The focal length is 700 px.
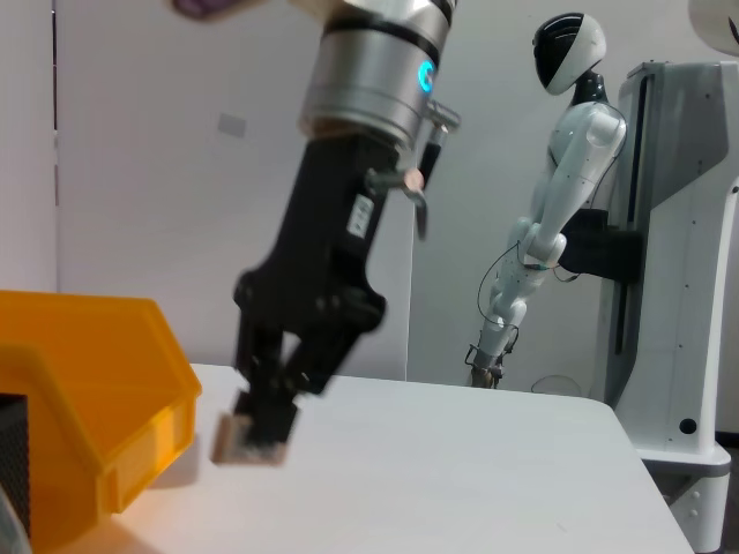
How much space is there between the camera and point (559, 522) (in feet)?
1.450

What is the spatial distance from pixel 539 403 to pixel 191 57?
1.672 feet

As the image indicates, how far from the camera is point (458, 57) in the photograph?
2.658 metres

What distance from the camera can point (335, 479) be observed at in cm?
48.9

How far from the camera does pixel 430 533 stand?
42.0cm

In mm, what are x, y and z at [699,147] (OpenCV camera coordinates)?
(856, -338, 1805)

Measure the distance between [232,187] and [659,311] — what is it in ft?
4.719

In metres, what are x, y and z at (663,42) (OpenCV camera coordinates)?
(1.091, -0.863, 2.574)

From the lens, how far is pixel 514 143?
8.848ft

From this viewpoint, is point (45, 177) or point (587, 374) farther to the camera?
point (587, 374)

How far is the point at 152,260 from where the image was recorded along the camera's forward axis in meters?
0.789

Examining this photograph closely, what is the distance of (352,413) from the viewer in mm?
624

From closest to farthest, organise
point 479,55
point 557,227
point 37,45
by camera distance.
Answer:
1. point 37,45
2. point 557,227
3. point 479,55

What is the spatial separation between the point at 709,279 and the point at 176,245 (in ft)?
4.950

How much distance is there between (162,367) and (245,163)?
34.9 centimetres

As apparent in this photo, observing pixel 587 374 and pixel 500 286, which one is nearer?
pixel 500 286

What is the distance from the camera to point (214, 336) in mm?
792
